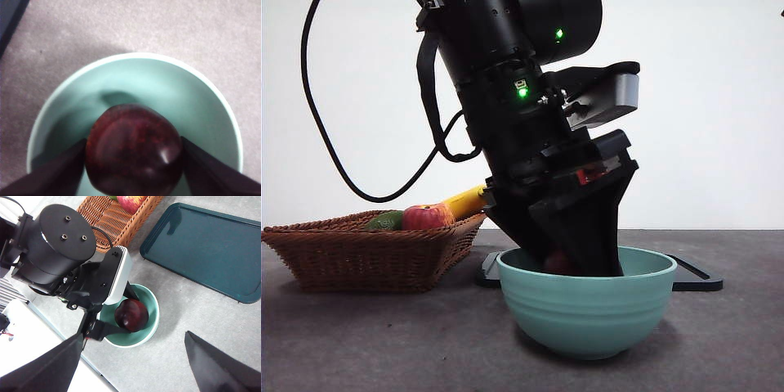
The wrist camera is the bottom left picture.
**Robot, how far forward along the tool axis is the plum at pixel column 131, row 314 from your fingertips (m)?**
approx. 0.167 meters

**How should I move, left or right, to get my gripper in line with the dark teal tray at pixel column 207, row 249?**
right

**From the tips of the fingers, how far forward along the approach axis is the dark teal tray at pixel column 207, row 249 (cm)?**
approx. 28.2 centimeters

